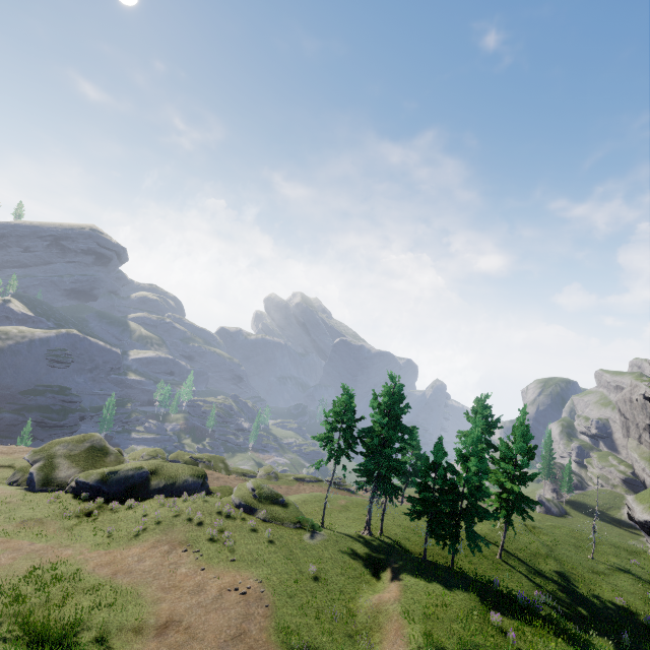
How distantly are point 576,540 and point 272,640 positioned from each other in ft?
121

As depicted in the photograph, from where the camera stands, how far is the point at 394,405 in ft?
90.8

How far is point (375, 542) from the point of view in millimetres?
25953

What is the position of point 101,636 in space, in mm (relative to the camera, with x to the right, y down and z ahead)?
(-10341, 14375, 15008)

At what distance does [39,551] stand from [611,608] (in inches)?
1635

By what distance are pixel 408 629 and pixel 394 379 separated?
643 inches

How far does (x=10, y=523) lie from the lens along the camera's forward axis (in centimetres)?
2486

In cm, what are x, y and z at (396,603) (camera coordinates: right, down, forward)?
(401, 1560, 1819)

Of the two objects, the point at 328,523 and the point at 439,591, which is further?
the point at 328,523

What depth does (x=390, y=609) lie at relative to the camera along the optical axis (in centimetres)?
1795

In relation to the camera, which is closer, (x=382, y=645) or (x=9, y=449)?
(x=382, y=645)

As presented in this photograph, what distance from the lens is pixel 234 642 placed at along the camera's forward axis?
15359 mm

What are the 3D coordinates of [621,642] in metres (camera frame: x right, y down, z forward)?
(19.47, 20.87, 21.38)

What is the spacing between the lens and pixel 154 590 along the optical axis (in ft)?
60.3

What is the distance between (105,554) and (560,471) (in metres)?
91.9

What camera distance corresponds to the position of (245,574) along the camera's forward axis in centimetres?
2017

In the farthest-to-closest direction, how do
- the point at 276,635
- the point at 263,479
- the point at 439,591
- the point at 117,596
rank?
the point at 263,479 → the point at 439,591 → the point at 117,596 → the point at 276,635

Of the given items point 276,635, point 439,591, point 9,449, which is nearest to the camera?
point 276,635

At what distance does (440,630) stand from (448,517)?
766 centimetres

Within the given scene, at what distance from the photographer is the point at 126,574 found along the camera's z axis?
19672mm

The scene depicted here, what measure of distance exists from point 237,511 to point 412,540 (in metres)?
15.4

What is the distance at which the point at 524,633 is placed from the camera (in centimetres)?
1673

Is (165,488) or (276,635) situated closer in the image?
(276,635)
